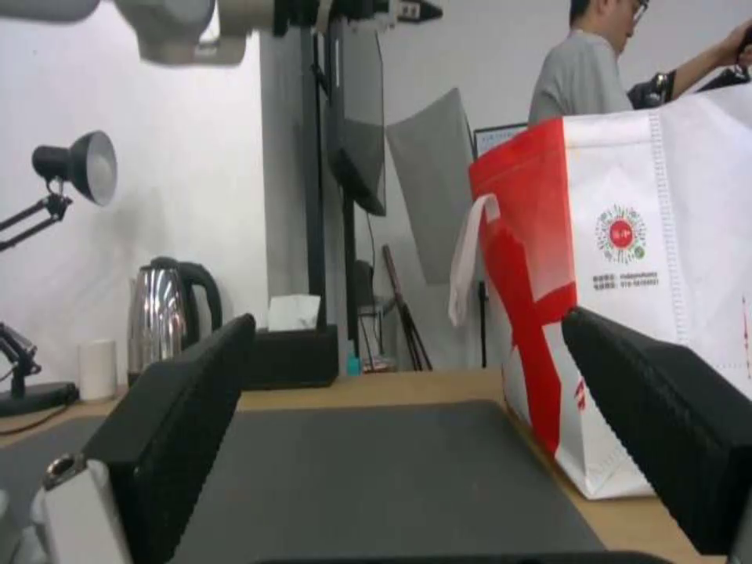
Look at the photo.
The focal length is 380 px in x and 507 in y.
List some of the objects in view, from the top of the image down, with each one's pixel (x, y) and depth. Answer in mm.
1. black monitor: [356, 136], 1014 mm
2. gray fabric panel: [432, 150], 1768 mm
3. black desk lamp: [90, 164], 780 mm
4. red and white bag: [640, 221], 366 mm
5. silver electric kettle: [163, 314], 843 mm
6. black tissue box: [291, 359], 839 mm
7. white cup: [97, 360], 810 mm
8. dark gray mat: [457, 479], 424 mm

